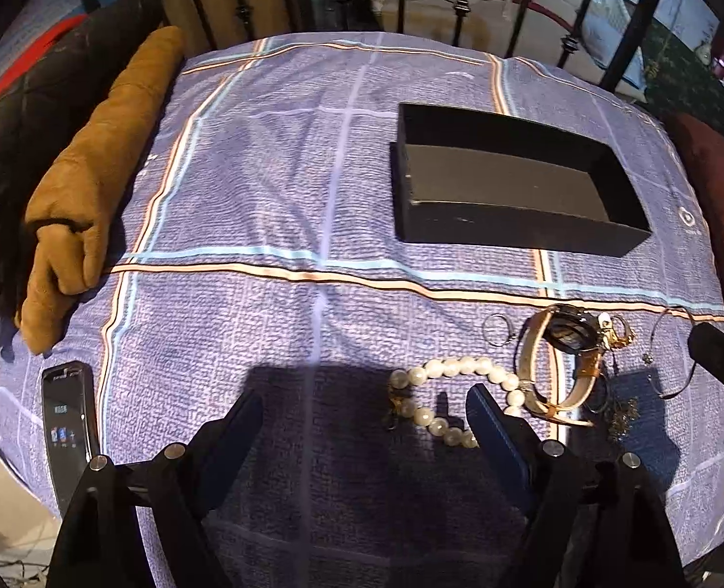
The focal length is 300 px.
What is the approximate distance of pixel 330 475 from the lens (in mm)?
130

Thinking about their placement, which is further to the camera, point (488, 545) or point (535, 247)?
point (535, 247)

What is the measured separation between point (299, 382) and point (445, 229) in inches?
4.71

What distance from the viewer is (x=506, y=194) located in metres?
0.200

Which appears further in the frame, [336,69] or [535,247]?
[336,69]

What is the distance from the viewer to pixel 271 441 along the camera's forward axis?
13.7cm

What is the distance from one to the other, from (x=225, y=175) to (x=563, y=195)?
27.5 cm

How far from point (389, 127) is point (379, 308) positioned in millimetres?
158

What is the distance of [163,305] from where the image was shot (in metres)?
0.170

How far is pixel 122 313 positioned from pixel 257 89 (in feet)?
0.821

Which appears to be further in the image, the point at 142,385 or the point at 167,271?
the point at 167,271

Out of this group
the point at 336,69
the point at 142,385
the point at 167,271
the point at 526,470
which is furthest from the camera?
the point at 336,69

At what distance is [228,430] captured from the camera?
75 millimetres

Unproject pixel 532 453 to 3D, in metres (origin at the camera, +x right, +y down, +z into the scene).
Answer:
(0.047, 0.044, 0.066)

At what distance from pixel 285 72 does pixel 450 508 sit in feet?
1.323

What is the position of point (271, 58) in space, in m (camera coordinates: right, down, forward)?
(-0.113, -0.293, 0.278)

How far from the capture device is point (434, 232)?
6.90 inches

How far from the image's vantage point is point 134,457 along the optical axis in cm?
12.7

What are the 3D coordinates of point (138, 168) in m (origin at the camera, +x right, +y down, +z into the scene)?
(-0.225, -0.129, 0.223)

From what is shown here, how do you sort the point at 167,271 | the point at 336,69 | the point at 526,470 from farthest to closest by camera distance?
the point at 336,69, the point at 167,271, the point at 526,470

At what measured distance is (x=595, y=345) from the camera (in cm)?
13.9

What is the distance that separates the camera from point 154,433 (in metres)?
0.134

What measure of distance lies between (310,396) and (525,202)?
20.1cm
